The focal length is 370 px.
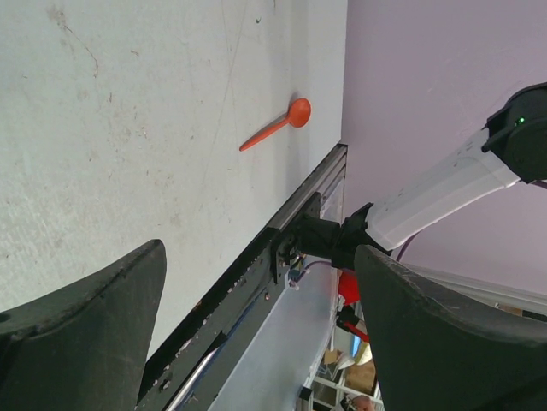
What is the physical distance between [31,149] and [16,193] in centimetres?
2.5

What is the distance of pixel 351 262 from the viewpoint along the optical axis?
560 millimetres

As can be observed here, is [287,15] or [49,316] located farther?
[287,15]

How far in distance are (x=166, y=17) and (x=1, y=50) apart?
0.13 metres

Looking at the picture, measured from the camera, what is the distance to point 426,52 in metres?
0.69

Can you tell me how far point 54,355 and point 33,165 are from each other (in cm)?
16.2

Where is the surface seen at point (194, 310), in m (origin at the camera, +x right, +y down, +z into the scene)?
(-0.085, 0.112, 0.390)

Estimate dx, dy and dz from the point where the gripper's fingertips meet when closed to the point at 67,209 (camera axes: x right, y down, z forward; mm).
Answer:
(-119, -16, 70)

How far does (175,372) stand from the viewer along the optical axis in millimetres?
359

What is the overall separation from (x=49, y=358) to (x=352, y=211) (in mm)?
886

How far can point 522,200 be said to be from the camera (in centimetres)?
75.6

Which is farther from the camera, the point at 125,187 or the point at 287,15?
the point at 287,15

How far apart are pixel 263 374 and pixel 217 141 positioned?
42.6 centimetres

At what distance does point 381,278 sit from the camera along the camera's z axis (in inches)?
4.52

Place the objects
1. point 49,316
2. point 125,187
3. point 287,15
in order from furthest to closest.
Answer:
point 287,15 > point 125,187 > point 49,316

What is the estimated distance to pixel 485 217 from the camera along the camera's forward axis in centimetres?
80.0

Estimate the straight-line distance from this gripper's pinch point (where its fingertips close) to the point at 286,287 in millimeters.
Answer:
498

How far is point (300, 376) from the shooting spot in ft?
2.79

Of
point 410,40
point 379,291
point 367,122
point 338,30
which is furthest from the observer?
point 367,122

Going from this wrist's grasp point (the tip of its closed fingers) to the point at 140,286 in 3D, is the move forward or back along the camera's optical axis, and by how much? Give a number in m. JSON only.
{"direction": "back", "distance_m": 0.033}

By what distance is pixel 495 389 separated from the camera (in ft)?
0.20

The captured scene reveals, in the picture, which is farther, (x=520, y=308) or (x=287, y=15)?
(x=520, y=308)

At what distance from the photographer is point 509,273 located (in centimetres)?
84.0

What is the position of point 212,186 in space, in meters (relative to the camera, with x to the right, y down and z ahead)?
(-0.061, -0.019, 0.366)

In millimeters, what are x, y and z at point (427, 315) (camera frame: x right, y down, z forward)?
(35, 25, 83)

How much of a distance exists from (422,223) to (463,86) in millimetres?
364

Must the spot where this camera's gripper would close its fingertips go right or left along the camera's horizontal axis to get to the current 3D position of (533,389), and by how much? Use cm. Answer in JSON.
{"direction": "right", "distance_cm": 4.5}
